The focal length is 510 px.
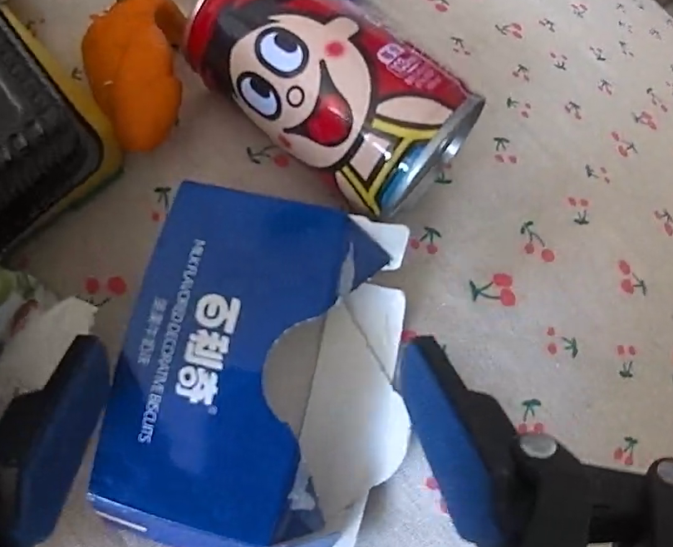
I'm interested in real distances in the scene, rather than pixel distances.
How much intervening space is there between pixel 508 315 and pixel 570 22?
7.81 inches

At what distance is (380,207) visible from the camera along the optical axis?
13.7cm

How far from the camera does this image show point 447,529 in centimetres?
13.5

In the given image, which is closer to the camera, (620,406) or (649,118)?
(620,406)

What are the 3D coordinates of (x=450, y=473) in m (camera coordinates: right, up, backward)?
(0.022, -0.037, -0.089)

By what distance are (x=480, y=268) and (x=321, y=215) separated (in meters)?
0.066

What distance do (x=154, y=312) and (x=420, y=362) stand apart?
0.063 meters

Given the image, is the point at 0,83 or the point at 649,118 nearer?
the point at 0,83

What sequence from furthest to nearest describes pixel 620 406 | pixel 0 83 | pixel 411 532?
pixel 620 406 → pixel 411 532 → pixel 0 83

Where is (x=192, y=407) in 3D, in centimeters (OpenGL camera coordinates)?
(-3.2, -3.1, -11.0)

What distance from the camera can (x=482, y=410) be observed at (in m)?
0.092

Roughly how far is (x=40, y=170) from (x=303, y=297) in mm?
71

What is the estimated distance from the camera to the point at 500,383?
15.3cm

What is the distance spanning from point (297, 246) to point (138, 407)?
0.055 metres

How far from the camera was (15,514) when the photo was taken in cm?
5.9

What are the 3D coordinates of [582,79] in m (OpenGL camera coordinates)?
(0.130, 0.094, -0.228)

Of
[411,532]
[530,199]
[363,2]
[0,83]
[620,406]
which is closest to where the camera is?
[0,83]

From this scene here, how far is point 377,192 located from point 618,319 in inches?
4.36

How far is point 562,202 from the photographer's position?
18.8cm

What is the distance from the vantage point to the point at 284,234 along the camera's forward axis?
0.128 m

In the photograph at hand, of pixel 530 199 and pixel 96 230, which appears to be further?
pixel 530 199

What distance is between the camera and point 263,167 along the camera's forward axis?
0.546 ft

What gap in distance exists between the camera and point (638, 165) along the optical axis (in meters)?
0.211
